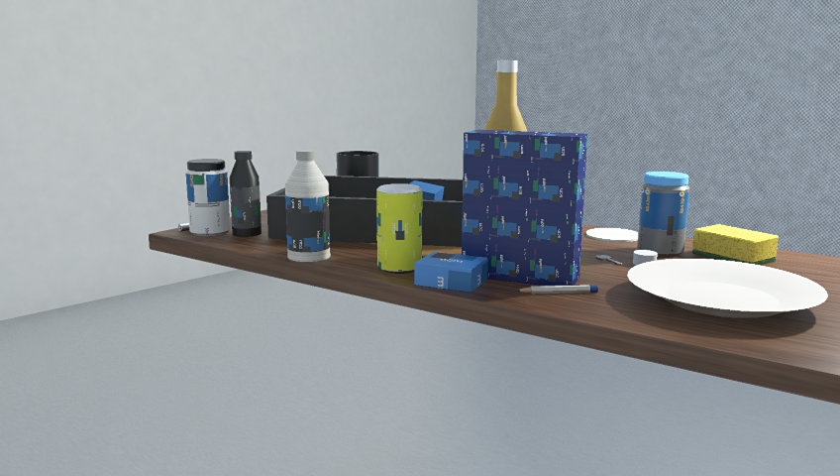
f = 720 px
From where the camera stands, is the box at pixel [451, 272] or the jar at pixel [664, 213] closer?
the box

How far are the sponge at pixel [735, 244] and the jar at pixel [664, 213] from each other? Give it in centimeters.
11.4 centimeters

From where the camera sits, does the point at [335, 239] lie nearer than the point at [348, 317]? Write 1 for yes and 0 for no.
1

